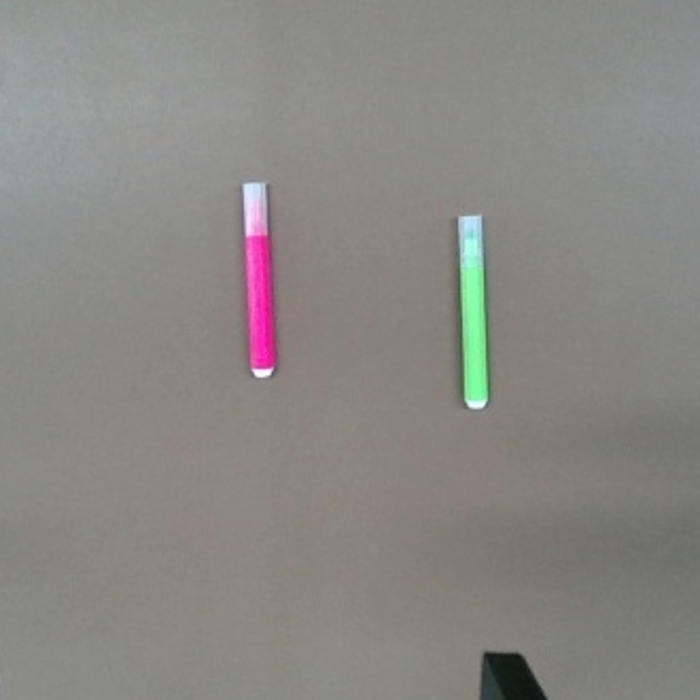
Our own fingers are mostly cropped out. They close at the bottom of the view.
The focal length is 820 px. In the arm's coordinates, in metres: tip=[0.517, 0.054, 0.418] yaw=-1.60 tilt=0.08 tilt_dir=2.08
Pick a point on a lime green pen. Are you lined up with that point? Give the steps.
Lime green pen: pixel (469, 315)
Spot straight below the gripper: (323, 364)
Gap right in the image ≈ 0.102 m
Gap up in the image ≈ 0.035 m
Image right, in the arm's axes = (cos(yaw), sin(yaw)) = (cos(-1.60), sin(-1.60)) = (-0.029, -1.000)
Image up, in the arm's axes = (-sin(yaw), cos(yaw)) = (1.000, -0.029)
Move = gap right · image right + gap up · image up = 0.102 · (-0.029, -1.000) + 0.035 · (1.000, -0.029) = (0.032, -0.103) m
Goal = tip + move = (0.517, 0.054) + (0.032, -0.103) = (0.549, -0.049) m
Distance to move = √(0.032² + (-0.103)²) = 0.108 m
Lined up (within 0.02 m)? 0.108 ≥ 0.02, so no
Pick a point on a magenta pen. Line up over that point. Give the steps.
Magenta pen: pixel (257, 281)
Spot straight below the gripper: (323, 364)
Gap right in the image ≈ -0.045 m
Gap up in the image ≈ 0.060 m
Image right, in the arm's axes = (cos(yaw), sin(yaw)) = (cos(-1.60), sin(-1.60)) = (-0.029, -1.000)
Image up, in the arm's axes = (-sin(yaw), cos(yaw)) = (1.000, -0.029)
Move = gap right · image right + gap up · image up = -0.045 · (-0.029, -1.000) + 0.060 · (1.000, -0.029) = (0.061, 0.043) m
Goal = tip + move = (0.517, 0.054) + (0.061, 0.043) = (0.578, 0.097) m
Distance to move = √(0.061² + 0.043²) = 0.075 m
Already lined up (within 0.02 m)? 0.075 ≥ 0.02, so no
